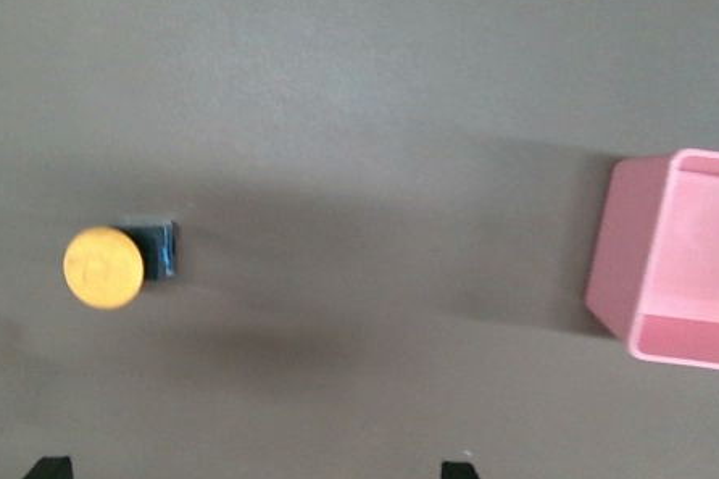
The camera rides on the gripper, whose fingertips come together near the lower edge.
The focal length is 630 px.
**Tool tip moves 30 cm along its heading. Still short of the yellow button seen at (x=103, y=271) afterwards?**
no

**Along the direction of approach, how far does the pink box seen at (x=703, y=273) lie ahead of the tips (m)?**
The pink box seen at (x=703, y=273) is 0.224 m ahead.

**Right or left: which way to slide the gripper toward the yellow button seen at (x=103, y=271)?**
Should be left.

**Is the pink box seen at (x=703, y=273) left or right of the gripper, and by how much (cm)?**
From here, 26.2 cm to the right.

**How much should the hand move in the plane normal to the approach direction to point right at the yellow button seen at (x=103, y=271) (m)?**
The alignment correction needed for the yellow button seen at (x=103, y=271) in the gripper's frame is 0.083 m to the left and 0.034 m up.

